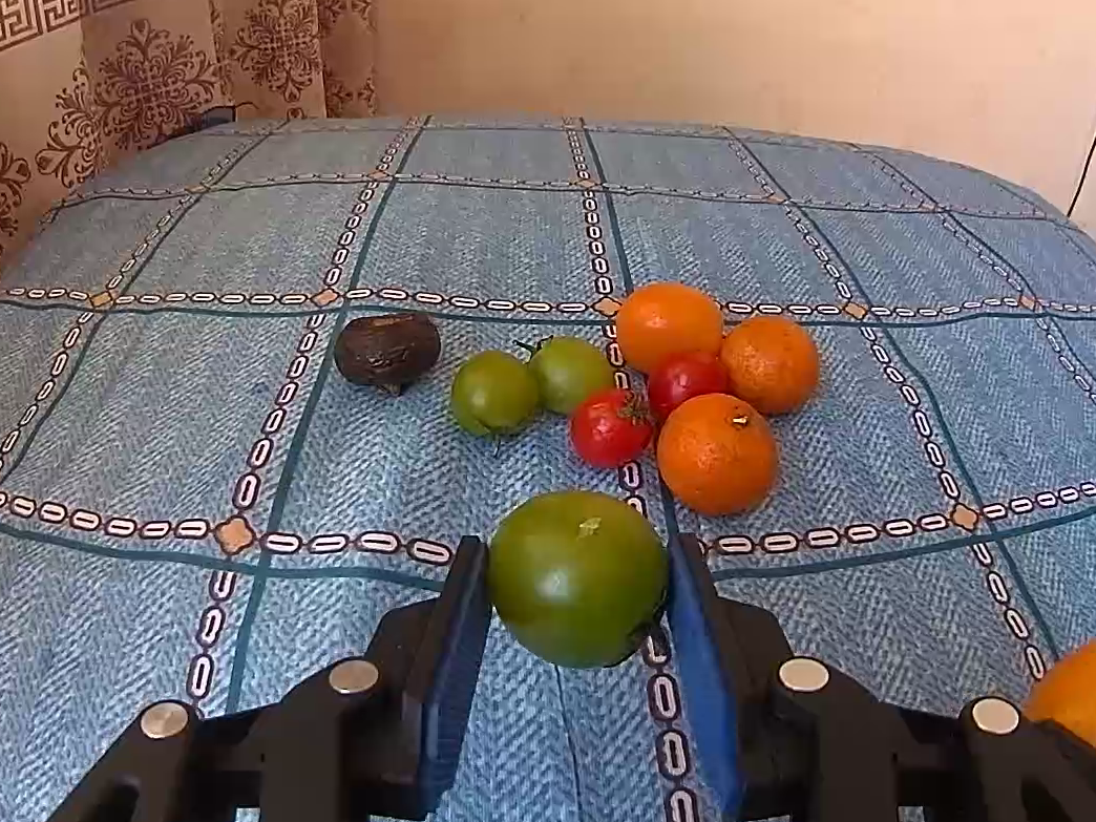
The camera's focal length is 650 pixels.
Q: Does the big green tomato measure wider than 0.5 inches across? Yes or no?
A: yes
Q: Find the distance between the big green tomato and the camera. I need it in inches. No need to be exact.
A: about 4 inches
